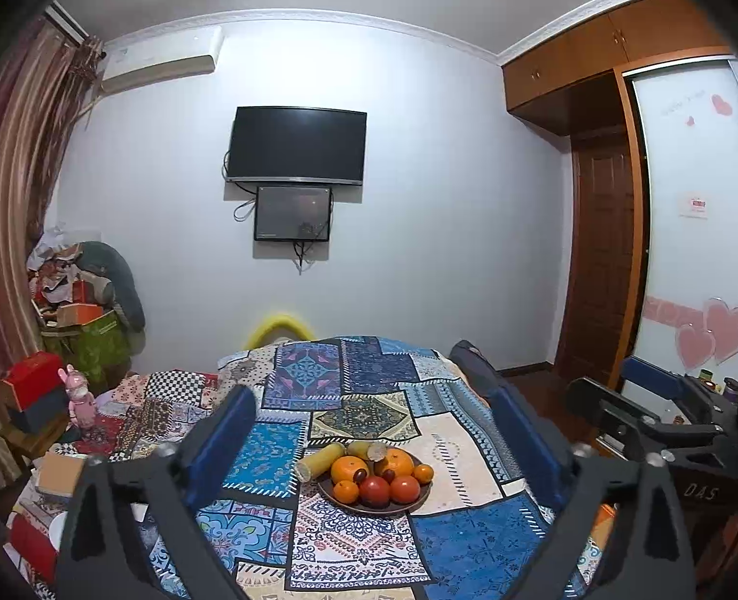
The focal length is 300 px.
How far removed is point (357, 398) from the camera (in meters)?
0.730

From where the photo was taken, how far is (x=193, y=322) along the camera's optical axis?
1.474m

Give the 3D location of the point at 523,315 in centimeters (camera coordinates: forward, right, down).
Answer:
(203.8, 116.8, 11.5)

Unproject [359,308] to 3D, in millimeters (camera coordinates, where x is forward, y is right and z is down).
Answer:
(1706, -55, 47)

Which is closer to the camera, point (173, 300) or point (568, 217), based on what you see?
point (173, 300)

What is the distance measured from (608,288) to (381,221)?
167.4 cm

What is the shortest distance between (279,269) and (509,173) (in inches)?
64.73

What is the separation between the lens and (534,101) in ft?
4.656

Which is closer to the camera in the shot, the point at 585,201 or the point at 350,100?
the point at 350,100

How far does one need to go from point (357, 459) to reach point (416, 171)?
1.590m

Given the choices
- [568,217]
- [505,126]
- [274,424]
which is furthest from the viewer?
[568,217]

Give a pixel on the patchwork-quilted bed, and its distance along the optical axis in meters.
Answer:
(466, 538), 0.304 meters

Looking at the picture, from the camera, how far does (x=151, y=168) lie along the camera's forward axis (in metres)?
1.238

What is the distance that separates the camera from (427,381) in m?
0.795

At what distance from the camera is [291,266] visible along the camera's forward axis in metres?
1.564

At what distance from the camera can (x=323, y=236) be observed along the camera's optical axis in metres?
1.502

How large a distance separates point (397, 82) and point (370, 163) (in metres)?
0.605

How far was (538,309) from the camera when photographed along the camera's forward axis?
207.0 centimetres
